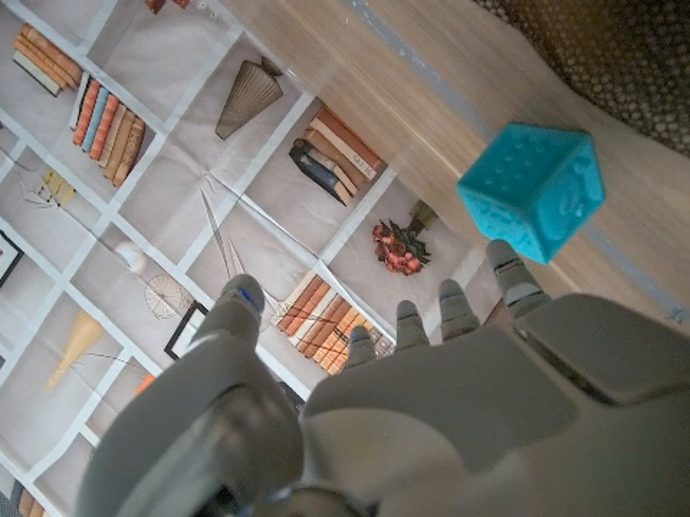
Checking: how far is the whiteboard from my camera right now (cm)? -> no whiteboard in view
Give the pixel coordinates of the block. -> (531, 191)
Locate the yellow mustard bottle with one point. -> not visible
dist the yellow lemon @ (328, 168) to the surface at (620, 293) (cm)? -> yellow lemon not found
